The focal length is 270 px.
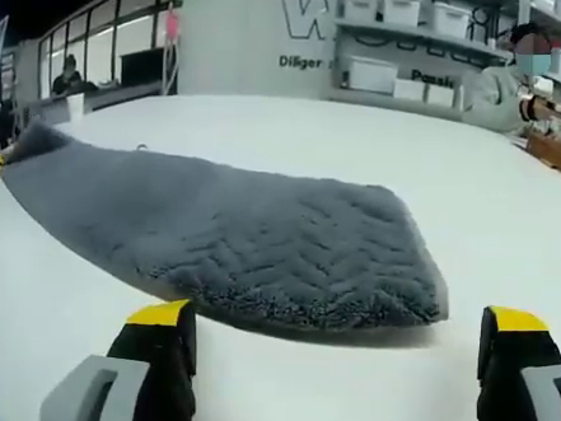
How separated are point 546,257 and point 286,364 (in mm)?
236

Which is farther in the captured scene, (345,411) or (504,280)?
(504,280)

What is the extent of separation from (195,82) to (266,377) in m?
3.019

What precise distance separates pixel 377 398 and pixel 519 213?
0.277 meters

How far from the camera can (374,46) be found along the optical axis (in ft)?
6.640

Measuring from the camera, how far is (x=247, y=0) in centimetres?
207.6

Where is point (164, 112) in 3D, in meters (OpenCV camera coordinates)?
(-0.336, -0.262, 0.674)

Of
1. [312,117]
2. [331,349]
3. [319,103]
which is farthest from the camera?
[319,103]

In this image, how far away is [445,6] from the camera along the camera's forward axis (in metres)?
1.219

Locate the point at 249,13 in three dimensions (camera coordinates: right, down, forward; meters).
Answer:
(-0.397, -1.922, 2.146)

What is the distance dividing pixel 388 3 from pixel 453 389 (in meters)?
2.085

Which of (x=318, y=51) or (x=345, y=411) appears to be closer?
(x=345, y=411)

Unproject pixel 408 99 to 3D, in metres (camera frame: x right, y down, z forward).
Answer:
(0.982, -0.862, 1.796)

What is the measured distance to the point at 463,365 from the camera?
0.096 metres

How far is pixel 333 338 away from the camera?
0.123 m

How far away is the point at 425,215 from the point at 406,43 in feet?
8.130

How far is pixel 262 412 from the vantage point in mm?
90

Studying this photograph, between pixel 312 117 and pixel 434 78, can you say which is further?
pixel 434 78

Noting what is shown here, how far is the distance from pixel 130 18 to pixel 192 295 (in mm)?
4642

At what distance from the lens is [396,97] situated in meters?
1.831

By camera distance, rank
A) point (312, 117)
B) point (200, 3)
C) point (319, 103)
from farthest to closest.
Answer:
point (200, 3) → point (319, 103) → point (312, 117)

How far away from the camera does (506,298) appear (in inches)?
4.95

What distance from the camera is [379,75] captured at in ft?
6.050
